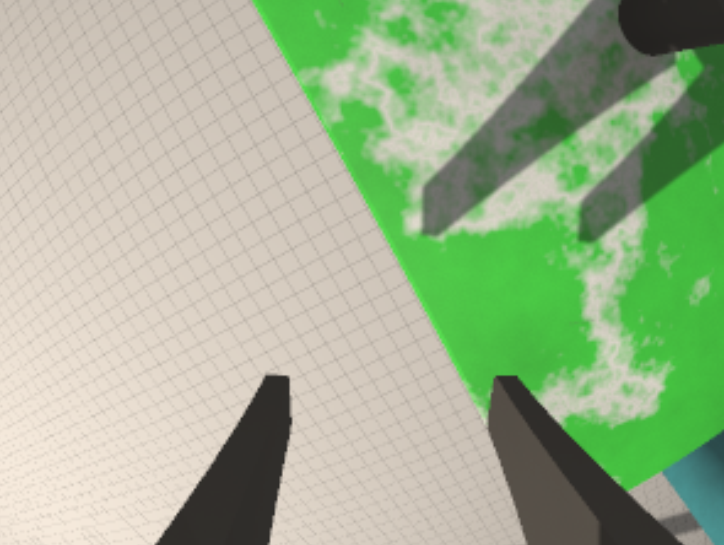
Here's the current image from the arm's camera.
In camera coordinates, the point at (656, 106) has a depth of 0.157 metres.
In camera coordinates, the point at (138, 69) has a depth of 0.729 metres.
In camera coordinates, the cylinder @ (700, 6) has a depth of 0.098 metres.
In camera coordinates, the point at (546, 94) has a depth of 0.158 metres.
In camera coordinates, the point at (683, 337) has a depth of 0.187 metres.
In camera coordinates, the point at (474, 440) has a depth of 0.948 metres.
